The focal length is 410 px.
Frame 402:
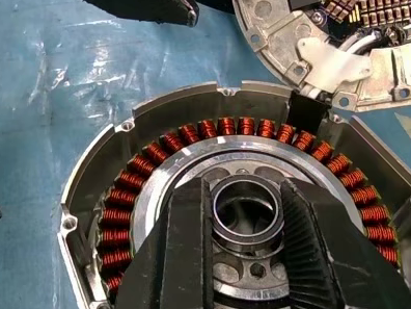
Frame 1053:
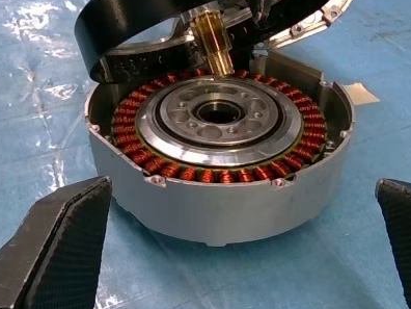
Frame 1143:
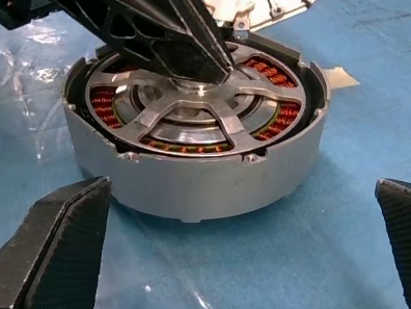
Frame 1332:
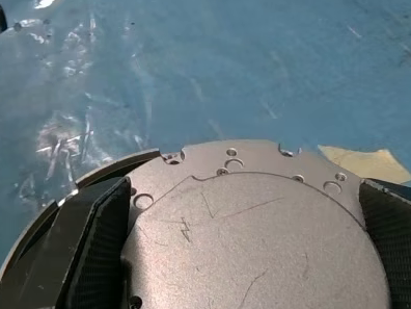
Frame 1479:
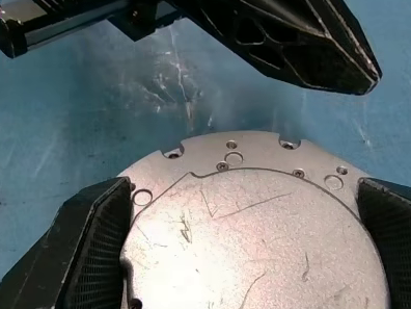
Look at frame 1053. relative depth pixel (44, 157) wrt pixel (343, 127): 1.2 in
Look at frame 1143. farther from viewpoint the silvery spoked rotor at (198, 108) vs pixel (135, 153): the silvery spoked rotor at (198, 108)
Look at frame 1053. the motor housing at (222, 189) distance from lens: 4.4 in
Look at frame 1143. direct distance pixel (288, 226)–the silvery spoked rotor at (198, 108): 2.1 in
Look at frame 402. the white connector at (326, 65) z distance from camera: 4.9 in
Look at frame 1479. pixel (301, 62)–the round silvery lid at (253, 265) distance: 2.3 in
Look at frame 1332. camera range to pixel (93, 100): 8.0 in
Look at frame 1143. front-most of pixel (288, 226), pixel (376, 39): pixel (288, 226)
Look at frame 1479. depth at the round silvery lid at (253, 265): 3.2 in
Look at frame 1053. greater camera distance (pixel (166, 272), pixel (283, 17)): pixel (283, 17)
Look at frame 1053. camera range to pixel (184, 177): 4.9 in
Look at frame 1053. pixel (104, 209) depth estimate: 3.8 in
